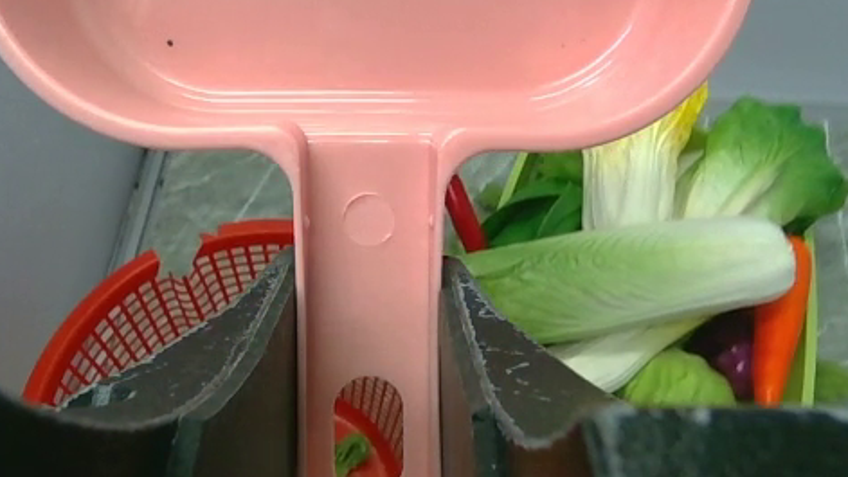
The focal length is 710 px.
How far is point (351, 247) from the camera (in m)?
0.127
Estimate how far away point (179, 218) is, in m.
0.732
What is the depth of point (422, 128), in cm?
12.8
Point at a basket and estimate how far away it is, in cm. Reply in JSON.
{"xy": [139, 312], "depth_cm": 45.5}
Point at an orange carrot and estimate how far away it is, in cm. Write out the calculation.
Position in the image: (778, 321)
Edges: (756, 316), (801, 325)
Size in pixels = √((801 − 756)² + (325 − 316)²) = 46 px
Actual size ≈ 3.5 cm
Distance = focal length × actual size ÷ size in pixels = 710 × 3.5 ÷ 46 = 54.0 cm
